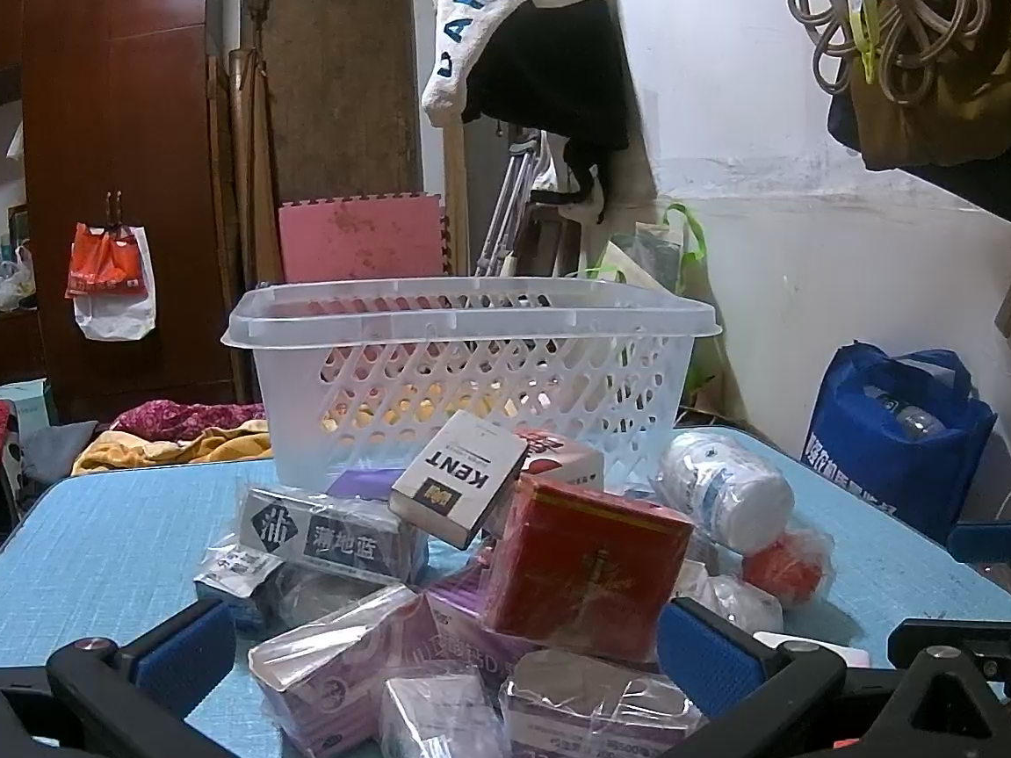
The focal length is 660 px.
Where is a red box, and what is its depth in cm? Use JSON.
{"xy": [586, 561], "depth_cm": 19.5}
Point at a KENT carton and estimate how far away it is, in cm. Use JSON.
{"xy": [458, 478], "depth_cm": 26.8}
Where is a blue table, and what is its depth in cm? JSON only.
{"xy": [94, 552], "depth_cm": 34.9}
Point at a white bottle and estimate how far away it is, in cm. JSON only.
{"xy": [726, 487], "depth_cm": 27.6}
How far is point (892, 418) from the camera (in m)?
0.648
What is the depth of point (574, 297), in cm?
51.4
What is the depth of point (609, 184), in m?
1.492
